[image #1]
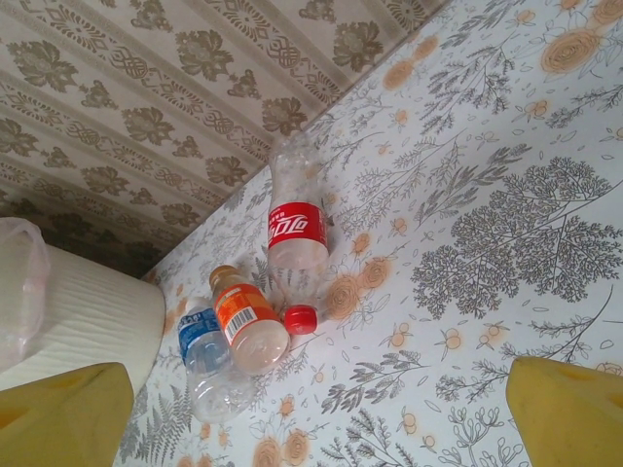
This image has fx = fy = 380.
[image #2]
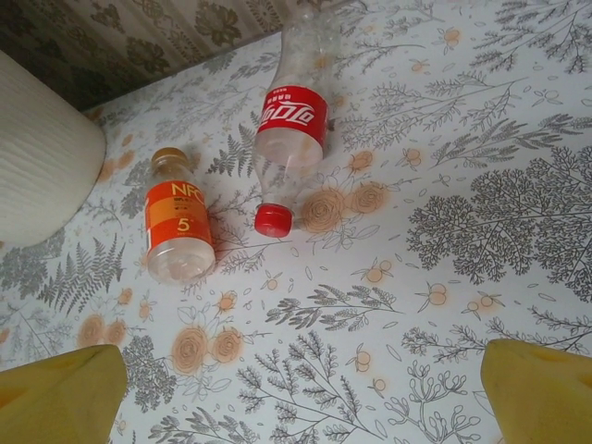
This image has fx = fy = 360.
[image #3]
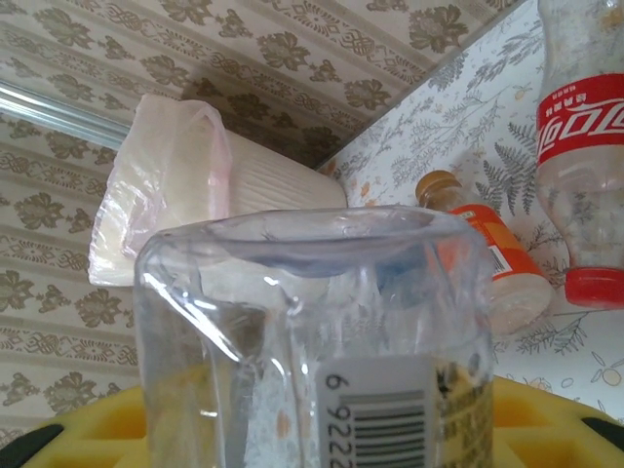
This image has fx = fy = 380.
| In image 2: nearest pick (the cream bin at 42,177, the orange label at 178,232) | The orange label |
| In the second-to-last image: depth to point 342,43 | 399 mm |
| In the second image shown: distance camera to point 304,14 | 382 mm |
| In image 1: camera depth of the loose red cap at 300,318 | 342 mm |
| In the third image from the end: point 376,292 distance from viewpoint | 345 mm |
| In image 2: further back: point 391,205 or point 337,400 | Point 391,205 |
